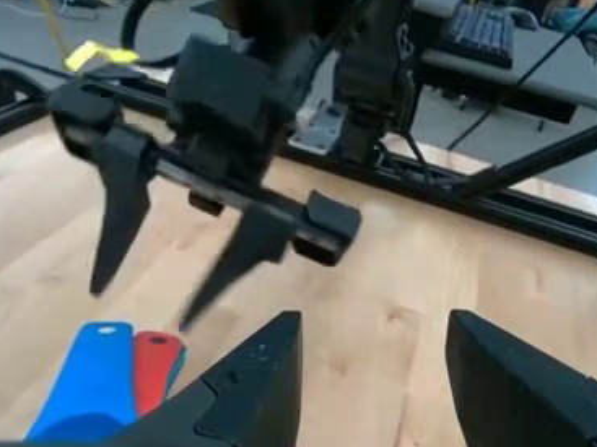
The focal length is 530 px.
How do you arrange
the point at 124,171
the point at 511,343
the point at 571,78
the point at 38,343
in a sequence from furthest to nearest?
1. the point at 571,78
2. the point at 38,343
3. the point at 124,171
4. the point at 511,343

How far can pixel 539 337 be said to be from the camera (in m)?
0.464

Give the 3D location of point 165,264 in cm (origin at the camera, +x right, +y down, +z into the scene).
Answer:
(-11.7, 3.6, 47.0)

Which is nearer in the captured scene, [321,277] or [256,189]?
[256,189]

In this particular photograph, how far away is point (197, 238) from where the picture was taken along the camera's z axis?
20.07 inches

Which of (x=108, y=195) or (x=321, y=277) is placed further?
(x=321, y=277)

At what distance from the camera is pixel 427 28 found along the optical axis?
0.974 m

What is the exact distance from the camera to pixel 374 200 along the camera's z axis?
24.70 inches

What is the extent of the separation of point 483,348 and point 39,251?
0.450 metres

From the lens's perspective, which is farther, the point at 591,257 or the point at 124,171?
the point at 591,257

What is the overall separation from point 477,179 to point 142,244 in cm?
38.4

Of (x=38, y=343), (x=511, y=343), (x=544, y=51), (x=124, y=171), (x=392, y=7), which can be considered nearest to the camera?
(x=511, y=343)

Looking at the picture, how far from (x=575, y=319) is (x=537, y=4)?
11.046 feet

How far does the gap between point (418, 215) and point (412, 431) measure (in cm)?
30.6

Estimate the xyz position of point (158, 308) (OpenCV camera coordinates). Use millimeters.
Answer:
(-111, 68, 424)

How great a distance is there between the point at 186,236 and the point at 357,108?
10.20 inches

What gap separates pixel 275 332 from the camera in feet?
0.306

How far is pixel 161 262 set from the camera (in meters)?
0.471

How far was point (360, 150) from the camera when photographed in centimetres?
65.1

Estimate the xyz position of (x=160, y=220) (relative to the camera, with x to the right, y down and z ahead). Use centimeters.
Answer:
(-13.4, -0.3, 52.3)

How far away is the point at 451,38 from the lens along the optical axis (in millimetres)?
988

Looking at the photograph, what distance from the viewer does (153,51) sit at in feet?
11.096

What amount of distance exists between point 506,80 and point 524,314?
0.589m
